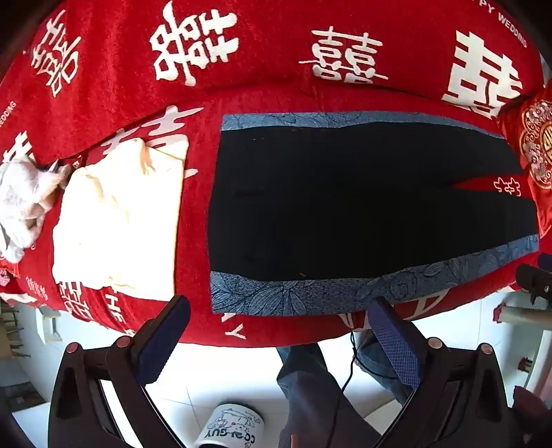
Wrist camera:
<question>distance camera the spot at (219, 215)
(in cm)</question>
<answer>About 31.3 cm</answer>
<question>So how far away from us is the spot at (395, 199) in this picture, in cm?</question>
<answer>About 30.0 cm</answer>
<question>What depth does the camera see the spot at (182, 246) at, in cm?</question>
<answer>About 32.5 cm</answer>
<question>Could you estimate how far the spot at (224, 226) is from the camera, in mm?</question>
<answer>About 309 mm</answer>
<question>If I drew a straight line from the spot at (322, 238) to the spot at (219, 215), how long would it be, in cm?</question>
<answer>About 15.5 cm</answer>
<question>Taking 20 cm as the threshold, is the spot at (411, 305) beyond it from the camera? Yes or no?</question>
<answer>Yes</answer>
